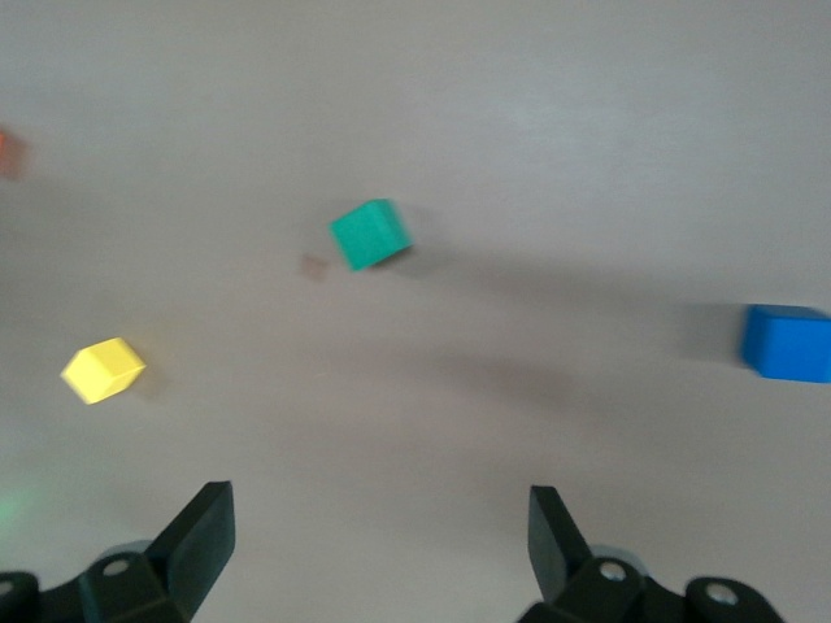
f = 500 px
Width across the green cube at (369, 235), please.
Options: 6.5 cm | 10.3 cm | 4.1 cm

6.5 cm

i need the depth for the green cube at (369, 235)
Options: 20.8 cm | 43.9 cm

43.9 cm

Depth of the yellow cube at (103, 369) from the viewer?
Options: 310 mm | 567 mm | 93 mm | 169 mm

567 mm

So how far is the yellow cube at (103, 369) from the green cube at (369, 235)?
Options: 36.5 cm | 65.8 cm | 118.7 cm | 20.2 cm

36.5 cm

